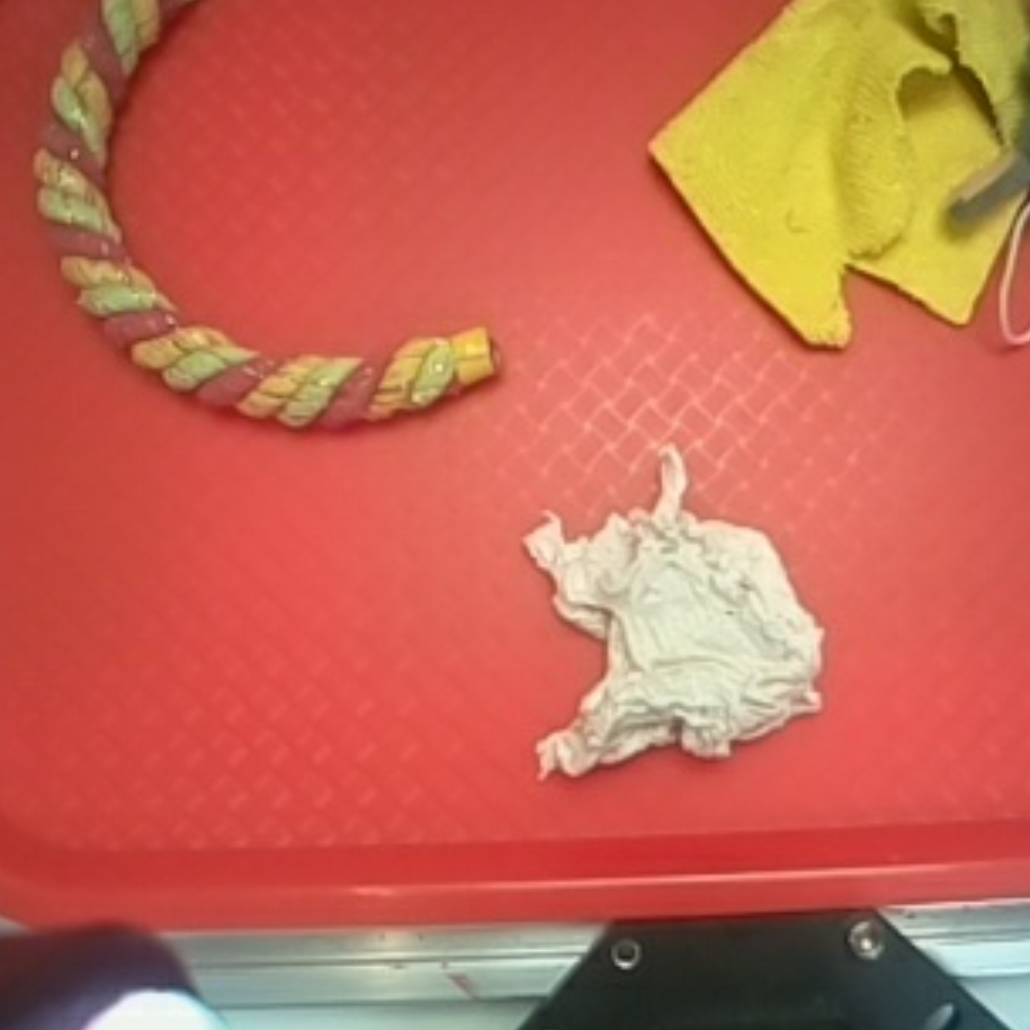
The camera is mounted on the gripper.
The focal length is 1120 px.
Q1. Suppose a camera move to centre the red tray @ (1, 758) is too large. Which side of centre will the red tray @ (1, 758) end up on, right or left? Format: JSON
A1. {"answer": "right"}

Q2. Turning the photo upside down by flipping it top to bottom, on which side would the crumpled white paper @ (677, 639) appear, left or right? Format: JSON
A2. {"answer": "right"}

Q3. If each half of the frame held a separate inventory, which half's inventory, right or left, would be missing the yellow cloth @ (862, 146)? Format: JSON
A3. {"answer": "left"}

